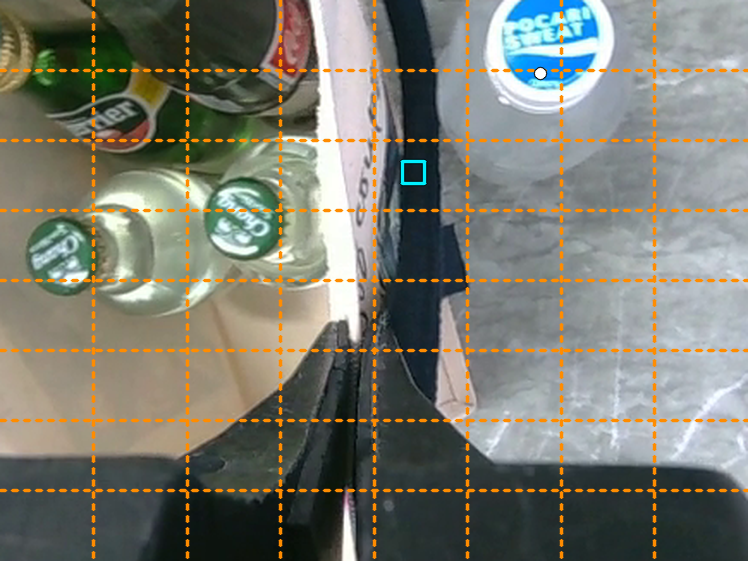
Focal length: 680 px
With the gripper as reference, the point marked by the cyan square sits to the right.
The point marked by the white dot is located 8 centimetres from the end effector's fingertips.
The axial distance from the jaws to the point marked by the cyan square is 9 centimetres.
